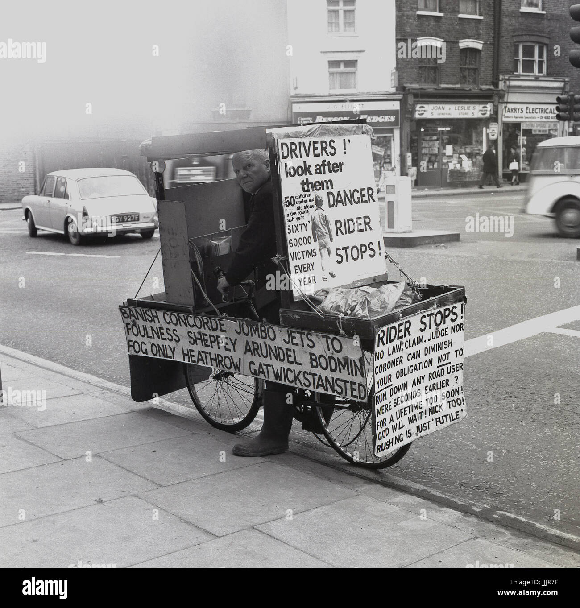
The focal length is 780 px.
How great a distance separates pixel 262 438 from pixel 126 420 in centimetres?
119

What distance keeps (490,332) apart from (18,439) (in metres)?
4.76

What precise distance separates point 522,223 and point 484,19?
19944 mm

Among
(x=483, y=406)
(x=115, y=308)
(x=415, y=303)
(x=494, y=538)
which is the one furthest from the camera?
(x=115, y=308)

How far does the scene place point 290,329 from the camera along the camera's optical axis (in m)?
4.41

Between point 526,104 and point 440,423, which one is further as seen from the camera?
point 526,104

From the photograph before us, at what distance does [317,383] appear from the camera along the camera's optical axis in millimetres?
4344

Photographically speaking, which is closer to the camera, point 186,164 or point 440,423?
point 440,423

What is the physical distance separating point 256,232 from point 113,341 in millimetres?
4037

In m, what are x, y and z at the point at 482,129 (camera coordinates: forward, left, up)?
(34.97, -8.59, 7.82)

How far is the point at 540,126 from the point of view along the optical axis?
36219 millimetres

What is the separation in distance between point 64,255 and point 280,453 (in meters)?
11.6

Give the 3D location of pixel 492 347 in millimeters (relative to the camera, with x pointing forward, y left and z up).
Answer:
(7301, -1893, -404)

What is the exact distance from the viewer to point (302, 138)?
4.45m

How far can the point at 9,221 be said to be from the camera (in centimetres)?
2380

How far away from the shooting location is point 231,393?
559 cm

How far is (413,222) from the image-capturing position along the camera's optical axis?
64.8 feet

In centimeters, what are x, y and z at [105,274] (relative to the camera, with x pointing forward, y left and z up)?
(1275, 301, 49)

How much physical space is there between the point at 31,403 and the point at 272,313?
219 centimetres

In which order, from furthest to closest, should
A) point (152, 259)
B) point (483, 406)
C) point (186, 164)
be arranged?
1. point (152, 259)
2. point (186, 164)
3. point (483, 406)

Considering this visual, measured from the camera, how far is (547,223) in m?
18.4

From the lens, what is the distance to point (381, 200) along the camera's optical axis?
28.9 meters

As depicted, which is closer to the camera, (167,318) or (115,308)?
(167,318)
